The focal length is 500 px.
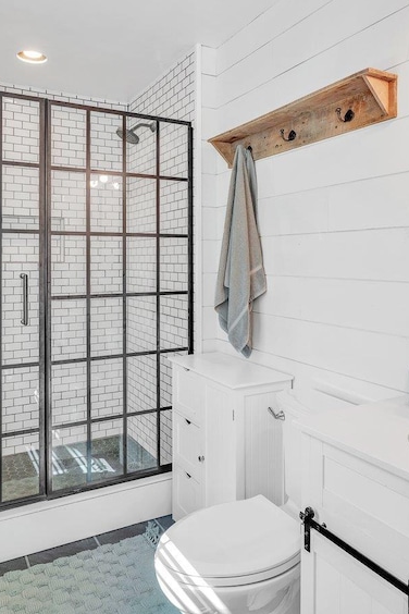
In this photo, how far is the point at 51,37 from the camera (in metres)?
2.48

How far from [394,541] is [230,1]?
2.15m

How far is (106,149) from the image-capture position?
2468 millimetres

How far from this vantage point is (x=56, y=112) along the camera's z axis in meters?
2.34

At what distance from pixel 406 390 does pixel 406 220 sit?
55 centimetres

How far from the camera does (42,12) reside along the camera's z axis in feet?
7.26

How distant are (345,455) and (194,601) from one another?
65 centimetres

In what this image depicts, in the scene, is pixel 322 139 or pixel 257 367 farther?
pixel 257 367

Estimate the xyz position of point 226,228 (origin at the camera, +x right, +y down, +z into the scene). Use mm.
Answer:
(107, -391, 2390)

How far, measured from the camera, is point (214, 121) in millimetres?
2632

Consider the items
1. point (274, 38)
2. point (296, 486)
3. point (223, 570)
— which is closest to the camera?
point (223, 570)

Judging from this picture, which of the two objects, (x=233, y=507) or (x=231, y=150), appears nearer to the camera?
(x=233, y=507)

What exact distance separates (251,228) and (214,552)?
1.34 metres

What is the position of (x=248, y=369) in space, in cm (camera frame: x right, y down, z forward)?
(20, 27, 232)

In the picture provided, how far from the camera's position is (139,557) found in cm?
233

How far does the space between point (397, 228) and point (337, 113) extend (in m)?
0.52

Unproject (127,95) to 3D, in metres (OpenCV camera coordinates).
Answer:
(-0.55, -1.53, 3.42)

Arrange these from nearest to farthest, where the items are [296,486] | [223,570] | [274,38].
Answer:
[223,570] → [296,486] → [274,38]

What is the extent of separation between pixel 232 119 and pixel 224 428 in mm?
1530

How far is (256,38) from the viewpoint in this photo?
7.46 feet

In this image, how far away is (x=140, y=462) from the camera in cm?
271

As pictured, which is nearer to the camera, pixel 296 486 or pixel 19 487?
pixel 296 486

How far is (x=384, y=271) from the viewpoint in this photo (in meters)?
1.71
